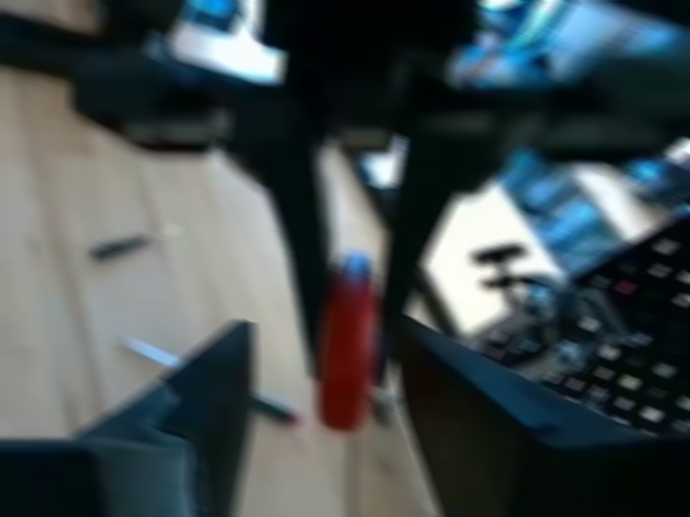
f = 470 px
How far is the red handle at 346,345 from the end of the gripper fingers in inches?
0.4 inches.
